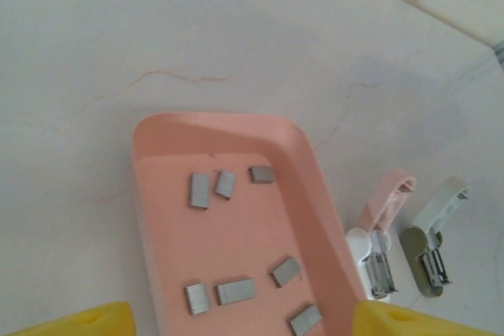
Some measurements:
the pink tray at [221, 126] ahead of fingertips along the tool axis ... 15.3 centimetres
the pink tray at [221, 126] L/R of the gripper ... left
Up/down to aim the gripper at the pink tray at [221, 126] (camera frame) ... up
